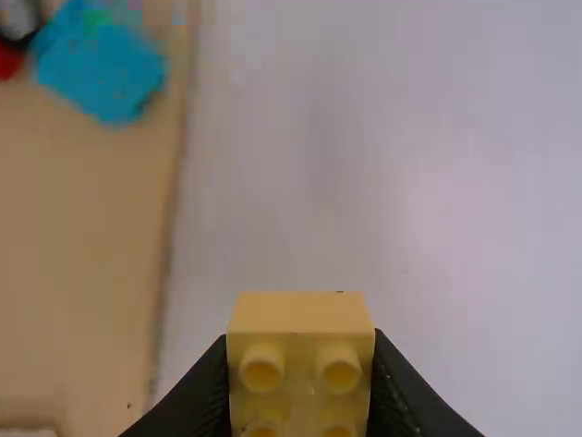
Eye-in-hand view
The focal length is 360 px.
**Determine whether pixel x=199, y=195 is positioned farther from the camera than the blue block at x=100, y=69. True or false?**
true

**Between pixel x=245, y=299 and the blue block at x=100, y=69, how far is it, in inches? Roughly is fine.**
4in

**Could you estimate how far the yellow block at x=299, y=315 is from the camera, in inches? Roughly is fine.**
3in

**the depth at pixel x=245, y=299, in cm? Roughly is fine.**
9cm

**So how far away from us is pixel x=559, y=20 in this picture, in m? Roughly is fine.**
0.12m

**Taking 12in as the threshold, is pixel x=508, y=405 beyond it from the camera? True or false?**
false

